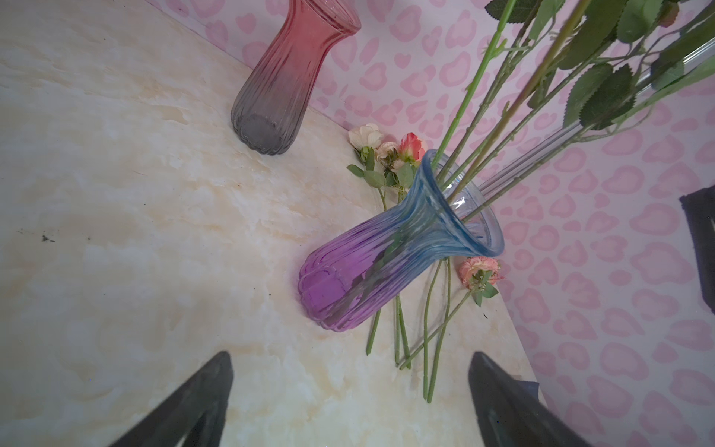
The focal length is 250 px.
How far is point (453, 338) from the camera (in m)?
0.478
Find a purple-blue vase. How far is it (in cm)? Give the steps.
Position in the image: (358, 270)
Endpoints: (297, 286), (481, 194)
Span in the image = sqrt((481 - 297)^2 + (286 - 194)^2) = 206 px
Actual span ≈ 22.4 cm
Distance from the camera = focal length * actual span / span in the image = 250 * 22.4 / 206 = 27.2 cm
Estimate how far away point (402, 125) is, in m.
0.685
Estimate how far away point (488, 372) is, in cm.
8.3
